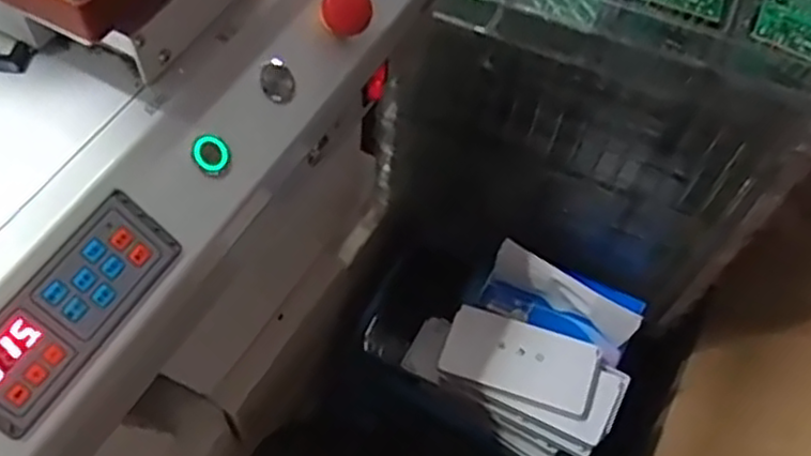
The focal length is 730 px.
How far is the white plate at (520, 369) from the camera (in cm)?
67.8
